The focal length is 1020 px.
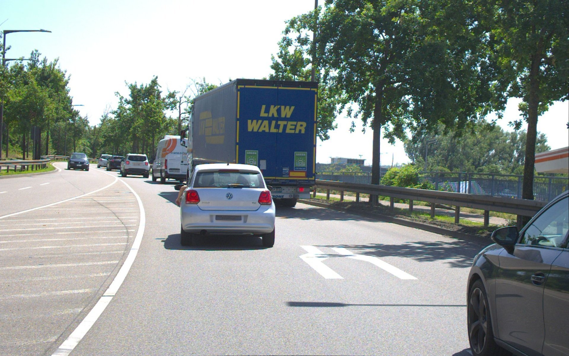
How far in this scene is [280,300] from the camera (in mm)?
11147

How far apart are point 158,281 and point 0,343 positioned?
4.32 metres

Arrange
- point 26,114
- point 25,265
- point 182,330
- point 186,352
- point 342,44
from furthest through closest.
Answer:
point 26,114 > point 342,44 > point 25,265 > point 182,330 > point 186,352

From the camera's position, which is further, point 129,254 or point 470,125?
point 470,125

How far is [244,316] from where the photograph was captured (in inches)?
391

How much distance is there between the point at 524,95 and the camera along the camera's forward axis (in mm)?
22535

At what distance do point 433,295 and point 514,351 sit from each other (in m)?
5.01

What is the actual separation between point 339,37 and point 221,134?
322 inches

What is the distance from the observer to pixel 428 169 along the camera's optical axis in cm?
3808

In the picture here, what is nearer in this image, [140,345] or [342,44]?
[140,345]

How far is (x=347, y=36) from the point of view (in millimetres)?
31225

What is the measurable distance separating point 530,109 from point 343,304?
13.2m

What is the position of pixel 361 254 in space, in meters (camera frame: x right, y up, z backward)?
(1.32, -1.33, -17.04)

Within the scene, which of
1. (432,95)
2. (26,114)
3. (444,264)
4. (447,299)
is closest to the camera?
(447,299)

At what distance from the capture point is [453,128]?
33.7 meters

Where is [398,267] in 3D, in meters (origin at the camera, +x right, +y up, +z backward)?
(1.69, -1.35, -14.83)

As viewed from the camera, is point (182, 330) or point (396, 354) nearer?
point (396, 354)

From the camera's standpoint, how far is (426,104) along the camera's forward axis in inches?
1166

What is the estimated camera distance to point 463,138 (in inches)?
1285

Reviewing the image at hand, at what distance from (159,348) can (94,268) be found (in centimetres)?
593

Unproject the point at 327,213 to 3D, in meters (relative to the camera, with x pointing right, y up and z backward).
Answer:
(1.32, -1.14, -30.19)

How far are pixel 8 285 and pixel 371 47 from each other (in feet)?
77.0

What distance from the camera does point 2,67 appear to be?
5426cm
